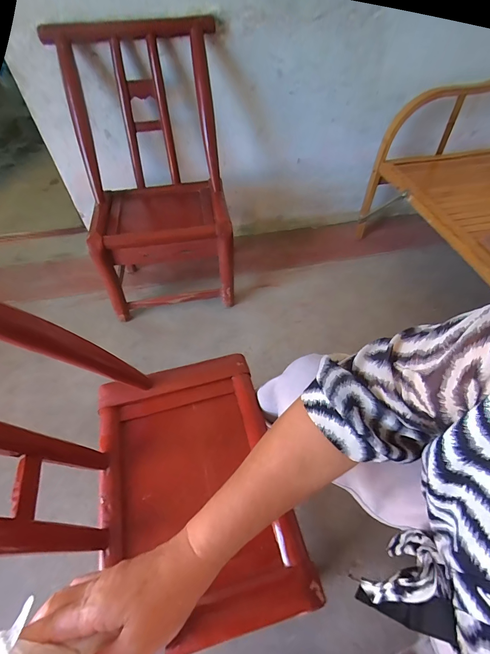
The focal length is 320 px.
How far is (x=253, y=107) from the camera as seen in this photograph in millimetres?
921

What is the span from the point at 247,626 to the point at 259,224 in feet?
3.916

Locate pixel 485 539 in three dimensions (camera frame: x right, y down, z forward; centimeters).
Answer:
(15.7, 13.9, 20.7)

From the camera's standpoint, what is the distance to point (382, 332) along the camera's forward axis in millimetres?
1052

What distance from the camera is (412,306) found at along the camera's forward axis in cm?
107.3

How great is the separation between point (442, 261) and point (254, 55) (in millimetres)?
881

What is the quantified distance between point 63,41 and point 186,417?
2.868 feet

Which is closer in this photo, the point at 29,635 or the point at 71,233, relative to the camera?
the point at 29,635

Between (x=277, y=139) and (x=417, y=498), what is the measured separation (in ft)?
3.626

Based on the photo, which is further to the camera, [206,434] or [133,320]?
[133,320]

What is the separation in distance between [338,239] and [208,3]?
790 millimetres

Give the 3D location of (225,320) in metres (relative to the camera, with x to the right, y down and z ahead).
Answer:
(-0.063, -0.020, 1.004)

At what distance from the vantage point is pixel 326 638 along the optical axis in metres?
0.553

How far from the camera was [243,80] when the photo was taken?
853 millimetres

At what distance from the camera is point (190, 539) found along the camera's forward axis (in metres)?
0.263

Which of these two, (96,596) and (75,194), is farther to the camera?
(75,194)

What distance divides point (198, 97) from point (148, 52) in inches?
5.67

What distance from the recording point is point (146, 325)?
99.9 cm

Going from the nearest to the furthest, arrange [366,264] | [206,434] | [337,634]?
[206,434] → [337,634] → [366,264]

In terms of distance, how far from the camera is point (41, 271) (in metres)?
1.201

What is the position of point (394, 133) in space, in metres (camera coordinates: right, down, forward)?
(0.543, -0.702, 1.148)

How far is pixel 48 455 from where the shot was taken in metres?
0.367

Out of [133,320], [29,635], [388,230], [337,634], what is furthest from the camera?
[388,230]
